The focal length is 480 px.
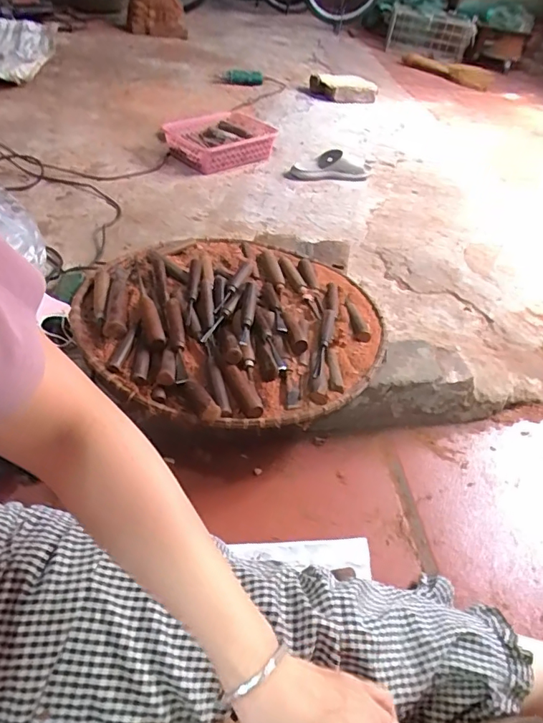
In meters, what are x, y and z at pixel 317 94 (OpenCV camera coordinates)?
(0.193, -1.118, 2.014)

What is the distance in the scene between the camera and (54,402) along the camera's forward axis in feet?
1.045

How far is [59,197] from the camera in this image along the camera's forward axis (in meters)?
1.192

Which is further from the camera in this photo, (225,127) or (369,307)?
(225,127)

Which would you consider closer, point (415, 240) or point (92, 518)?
point (92, 518)

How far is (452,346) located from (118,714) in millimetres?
739

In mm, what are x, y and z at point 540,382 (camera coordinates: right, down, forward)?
(515, 40, 922)

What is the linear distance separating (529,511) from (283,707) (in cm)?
58.7

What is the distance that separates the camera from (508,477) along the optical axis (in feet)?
2.538

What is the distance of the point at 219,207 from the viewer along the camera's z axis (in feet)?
4.038

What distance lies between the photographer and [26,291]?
0.993 ft

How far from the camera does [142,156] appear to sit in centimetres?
141.8

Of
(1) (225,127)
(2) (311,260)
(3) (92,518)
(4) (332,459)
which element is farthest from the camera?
(1) (225,127)

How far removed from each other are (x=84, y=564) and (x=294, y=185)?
119.0 centimetres

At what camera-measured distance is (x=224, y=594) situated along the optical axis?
0.322 m

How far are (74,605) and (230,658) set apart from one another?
0.527 ft

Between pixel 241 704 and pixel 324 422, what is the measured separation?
51.2 centimetres

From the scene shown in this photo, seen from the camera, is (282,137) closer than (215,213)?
No

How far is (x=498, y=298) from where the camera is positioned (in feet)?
3.695

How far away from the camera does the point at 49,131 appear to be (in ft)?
4.857

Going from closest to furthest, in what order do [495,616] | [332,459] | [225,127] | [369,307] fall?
[495,616] < [332,459] < [369,307] < [225,127]

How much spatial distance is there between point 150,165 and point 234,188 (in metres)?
0.263

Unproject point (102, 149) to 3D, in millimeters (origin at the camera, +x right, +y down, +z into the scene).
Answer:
(-489, -611, 1390)
